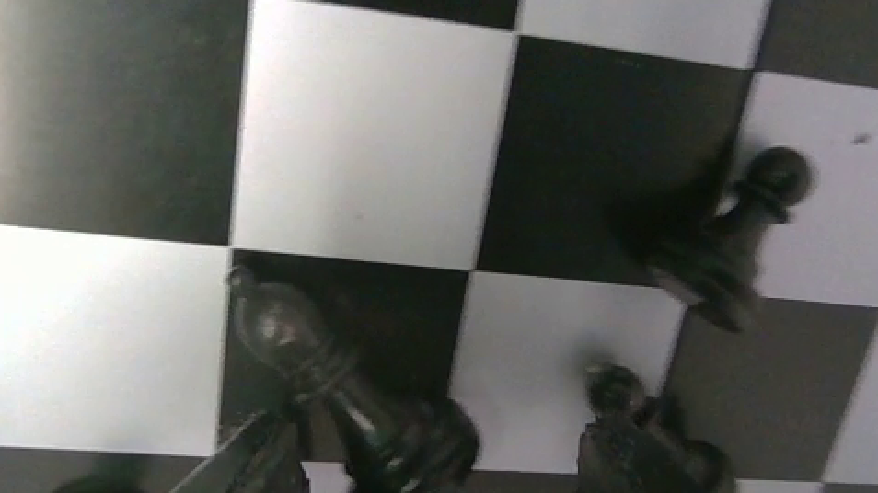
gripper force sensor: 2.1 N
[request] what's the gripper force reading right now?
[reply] 2.1 N
[request] Is the black pawn located at (716, 240) further left than the gripper is? Answer yes or no.
[reply] No
[request] Tell me how far into the scene the black pawn located at (716, 240) sits, measured from the camera.
[reply] 9.0 cm or so.
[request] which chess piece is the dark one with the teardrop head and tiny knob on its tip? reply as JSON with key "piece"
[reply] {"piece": "bishop"}
[request] Distance and direction, both horizontal and vertical, from the gripper's aim to the black bishop located at (359, 405)?
[reply] Just 1.0 cm left and 1.0 cm up.
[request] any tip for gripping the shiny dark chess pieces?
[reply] grip gently, they may slip
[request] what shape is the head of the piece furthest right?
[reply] round, like a ball
